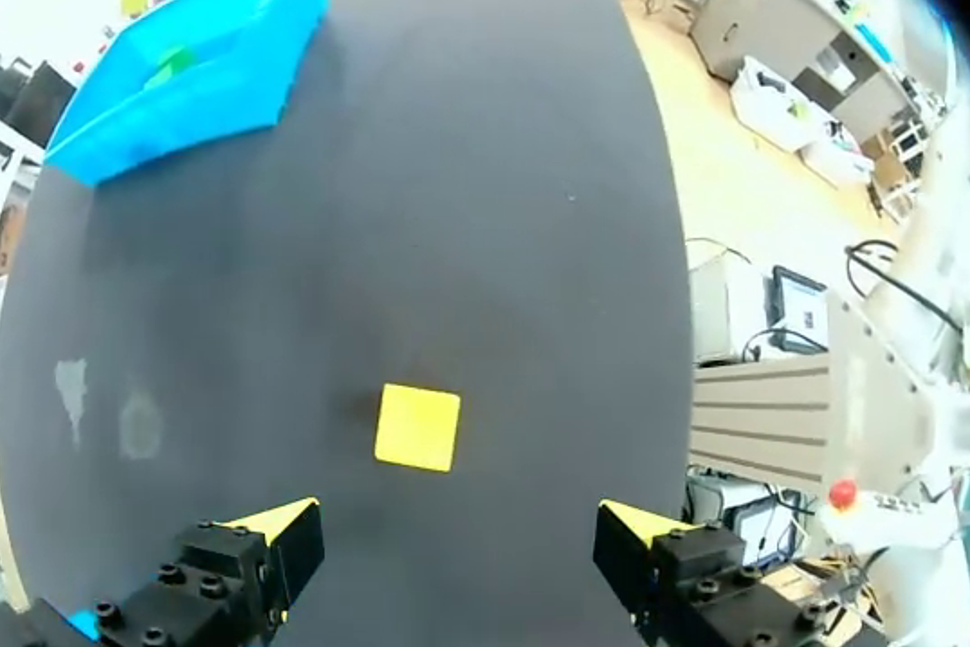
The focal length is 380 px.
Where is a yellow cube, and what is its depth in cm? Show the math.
Location: (417, 419)
Edge pixels: (379, 421), (454, 433)
Apparent size = sqrt((454 - 379)^2 + (433 - 421)^2) = 76 px
Real size: about 3.0 cm
Distance = focal length * real size / apparent size = 380 * 3.0 / 76 = 15.0 cm
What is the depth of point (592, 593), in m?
0.171
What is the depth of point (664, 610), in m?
0.060
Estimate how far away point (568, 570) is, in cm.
17.3
